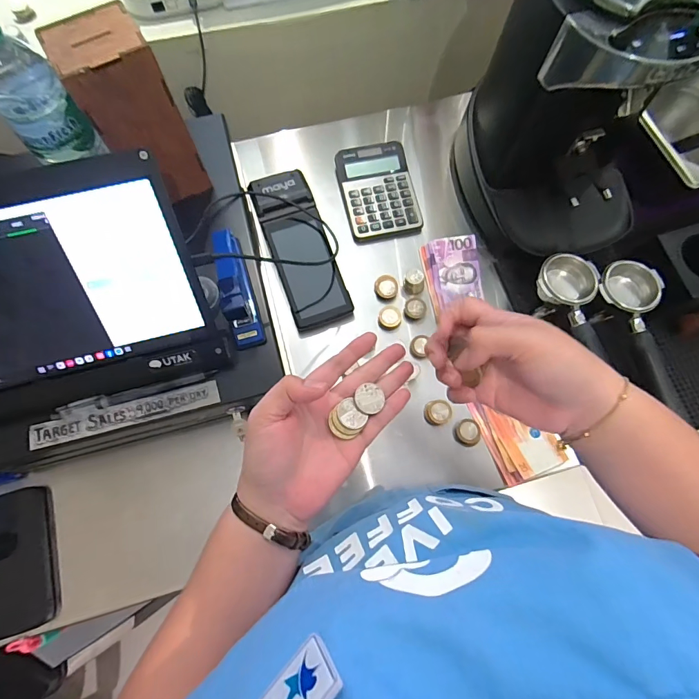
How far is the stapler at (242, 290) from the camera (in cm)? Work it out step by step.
Endpoints: (217, 230), (250, 348)
Physical span ≈ 13.2 cm
Apparent span = √((250 - 217)² + (348 - 230)²) = 123 px
Focal length ≈ 410 px
Depth = focal length · physical span / apparent span = 410 · 13.2 / 123 = 44.0 cm
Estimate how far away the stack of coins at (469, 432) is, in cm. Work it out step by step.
Endpoints: (467, 418), (467, 447)
Physical span ≈ 3.6 cm
Apparent span = 447 - 418 = 29 px
Depth = focal length · physical span / apparent span = 410 · 3.6 / 29 = 50.9 cm
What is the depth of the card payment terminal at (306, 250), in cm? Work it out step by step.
Endpoints: (273, 174), (327, 325)
Physical span ≈ 21.8 cm
Apparent span = √((327 - 273)² + (325 - 174)²) = 160 px
Depth = focal length · physical span / apparent span = 410 · 21.8 / 160 = 55.9 cm
